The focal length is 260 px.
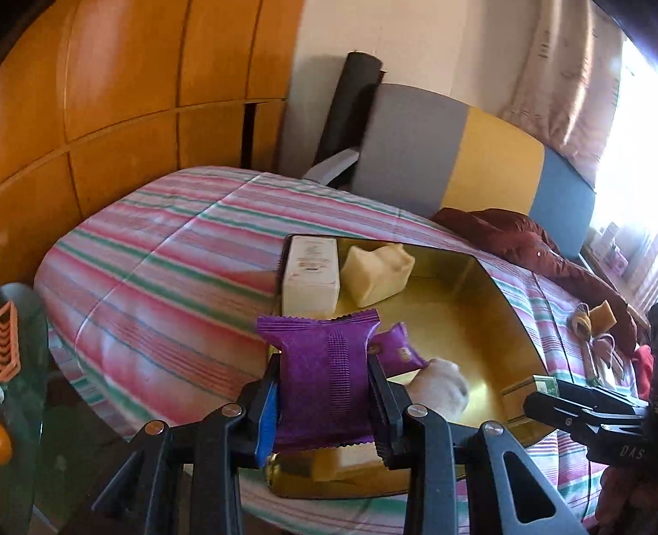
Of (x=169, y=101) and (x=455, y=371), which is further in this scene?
(x=169, y=101)

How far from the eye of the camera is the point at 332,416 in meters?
0.088

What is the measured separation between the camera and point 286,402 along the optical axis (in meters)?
0.090

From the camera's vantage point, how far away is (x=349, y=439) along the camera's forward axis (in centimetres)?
8.7

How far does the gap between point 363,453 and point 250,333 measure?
0.164 metres

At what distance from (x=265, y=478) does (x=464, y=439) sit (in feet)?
0.519

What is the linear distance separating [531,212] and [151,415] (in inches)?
49.27

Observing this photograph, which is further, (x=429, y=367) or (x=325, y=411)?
(x=429, y=367)

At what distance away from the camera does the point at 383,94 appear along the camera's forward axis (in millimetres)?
889

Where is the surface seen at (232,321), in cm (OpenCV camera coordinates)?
(-9.9, 5.5, 25.3)

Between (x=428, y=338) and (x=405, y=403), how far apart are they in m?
0.218

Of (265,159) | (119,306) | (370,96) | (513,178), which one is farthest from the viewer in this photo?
(265,159)

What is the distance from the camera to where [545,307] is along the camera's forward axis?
1.222ft

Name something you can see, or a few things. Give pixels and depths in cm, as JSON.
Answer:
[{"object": "purple packet", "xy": [325, 377], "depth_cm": 9.5}]

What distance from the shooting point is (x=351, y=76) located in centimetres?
92.9

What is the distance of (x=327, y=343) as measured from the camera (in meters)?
0.103

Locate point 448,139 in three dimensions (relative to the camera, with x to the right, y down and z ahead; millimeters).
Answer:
(465, -508, 864)

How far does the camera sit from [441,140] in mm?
875
